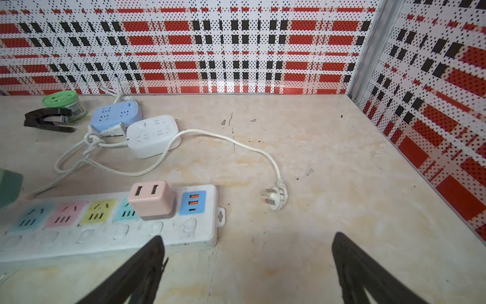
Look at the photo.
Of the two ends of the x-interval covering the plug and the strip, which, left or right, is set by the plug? right
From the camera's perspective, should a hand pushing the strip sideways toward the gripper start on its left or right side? left
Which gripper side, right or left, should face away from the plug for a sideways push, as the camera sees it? left
